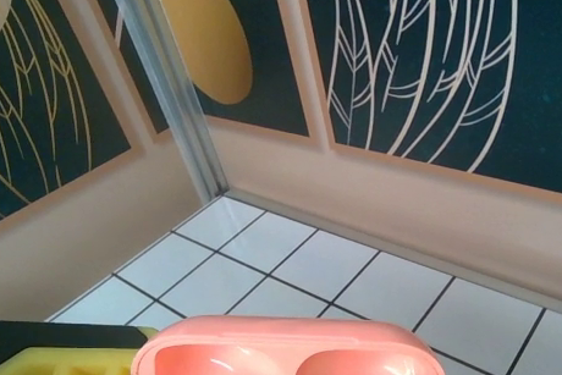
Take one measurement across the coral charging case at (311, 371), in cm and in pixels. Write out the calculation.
Physical span ≈ 5.9 cm
Edges: (131, 371), (442, 371)
Apparent span = 442 − 131 = 311 px
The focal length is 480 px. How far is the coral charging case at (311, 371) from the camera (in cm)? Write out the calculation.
Distance from the camera = focal length × physical span ÷ apparent span = 480 × 5.9 ÷ 311 = 9.1 cm
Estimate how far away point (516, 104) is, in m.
0.413
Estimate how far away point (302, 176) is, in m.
0.667
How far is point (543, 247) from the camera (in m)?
0.486
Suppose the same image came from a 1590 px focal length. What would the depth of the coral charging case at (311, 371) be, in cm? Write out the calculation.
Distance from the camera = focal length × physical span ÷ apparent span = 1590 × 5.9 ÷ 311 = 30.2 cm
